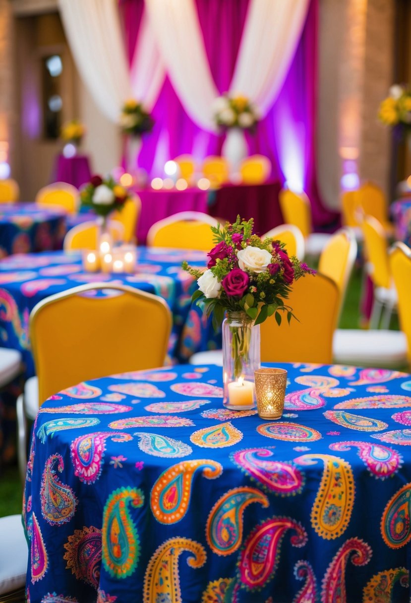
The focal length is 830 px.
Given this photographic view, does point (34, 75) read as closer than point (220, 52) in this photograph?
No

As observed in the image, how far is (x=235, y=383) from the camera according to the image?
189cm

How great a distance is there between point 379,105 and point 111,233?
213 inches

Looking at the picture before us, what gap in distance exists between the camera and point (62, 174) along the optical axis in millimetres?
11086

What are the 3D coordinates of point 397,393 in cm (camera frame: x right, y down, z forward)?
(47, 23, 203)

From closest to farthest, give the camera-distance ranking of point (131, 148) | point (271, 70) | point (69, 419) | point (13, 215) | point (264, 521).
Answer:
point (264, 521), point (69, 419), point (13, 215), point (271, 70), point (131, 148)

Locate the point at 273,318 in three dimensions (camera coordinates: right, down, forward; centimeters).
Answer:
(24, 6, 297)

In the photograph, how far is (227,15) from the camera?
9.96m

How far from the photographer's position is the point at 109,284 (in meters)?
2.55

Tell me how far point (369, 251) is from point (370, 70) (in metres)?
4.86

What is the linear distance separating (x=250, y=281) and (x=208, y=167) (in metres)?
7.64

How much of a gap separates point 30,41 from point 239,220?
1151 cm

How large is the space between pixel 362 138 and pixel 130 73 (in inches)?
128

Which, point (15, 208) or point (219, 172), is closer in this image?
point (15, 208)

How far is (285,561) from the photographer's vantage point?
5.01ft

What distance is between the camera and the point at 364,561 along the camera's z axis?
5.11ft

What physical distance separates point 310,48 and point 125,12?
2.82m

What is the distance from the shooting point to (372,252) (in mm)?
4680

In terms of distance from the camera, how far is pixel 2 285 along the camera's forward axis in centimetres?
332

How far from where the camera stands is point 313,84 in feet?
31.2

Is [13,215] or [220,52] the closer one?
[13,215]

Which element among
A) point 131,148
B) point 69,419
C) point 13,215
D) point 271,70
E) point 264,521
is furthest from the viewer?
point 131,148

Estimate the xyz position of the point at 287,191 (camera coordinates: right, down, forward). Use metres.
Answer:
(0.67, -0.90, 6.80)
